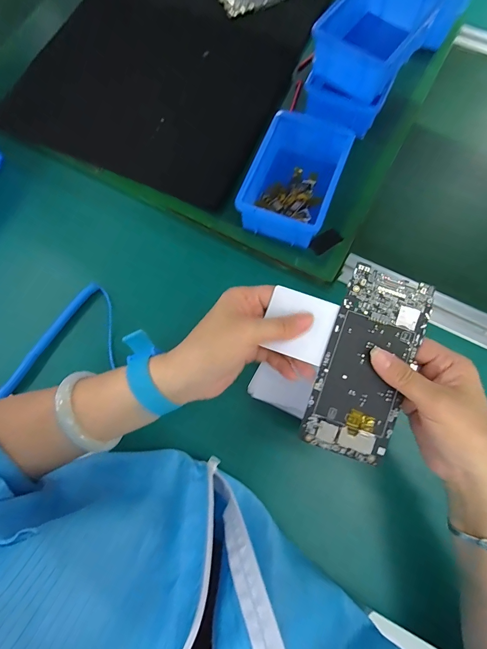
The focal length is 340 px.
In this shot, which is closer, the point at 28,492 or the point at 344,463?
the point at 28,492

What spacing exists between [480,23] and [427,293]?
54.7cm

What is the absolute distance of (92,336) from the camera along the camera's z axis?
1.436ft

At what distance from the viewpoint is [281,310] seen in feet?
0.976

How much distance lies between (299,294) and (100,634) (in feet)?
0.845

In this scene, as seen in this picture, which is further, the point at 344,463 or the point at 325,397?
the point at 344,463

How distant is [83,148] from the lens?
539 millimetres

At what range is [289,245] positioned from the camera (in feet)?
1.393

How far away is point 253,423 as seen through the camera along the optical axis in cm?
45.9

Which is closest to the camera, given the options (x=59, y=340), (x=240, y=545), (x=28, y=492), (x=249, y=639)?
(x=249, y=639)

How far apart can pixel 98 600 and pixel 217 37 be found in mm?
775

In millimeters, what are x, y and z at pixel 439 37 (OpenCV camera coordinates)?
(276, -404, 484)

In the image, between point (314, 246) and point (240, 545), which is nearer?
point (240, 545)

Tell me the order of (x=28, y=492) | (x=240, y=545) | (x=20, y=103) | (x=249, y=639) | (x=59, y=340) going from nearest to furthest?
1. (x=249, y=639)
2. (x=240, y=545)
3. (x=28, y=492)
4. (x=59, y=340)
5. (x=20, y=103)

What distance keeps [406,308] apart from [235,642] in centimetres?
25.2

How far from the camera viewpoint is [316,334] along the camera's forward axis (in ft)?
0.960

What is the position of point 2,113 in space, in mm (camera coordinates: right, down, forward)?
(-338, -296, 481)

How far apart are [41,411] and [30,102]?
44.7 cm

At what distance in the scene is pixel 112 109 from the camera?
1.788ft

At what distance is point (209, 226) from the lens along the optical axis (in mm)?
443

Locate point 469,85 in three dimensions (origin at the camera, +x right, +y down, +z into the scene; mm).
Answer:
(360, -380, 547)

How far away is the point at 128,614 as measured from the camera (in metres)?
0.202

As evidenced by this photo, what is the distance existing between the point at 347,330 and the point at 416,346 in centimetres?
5.8
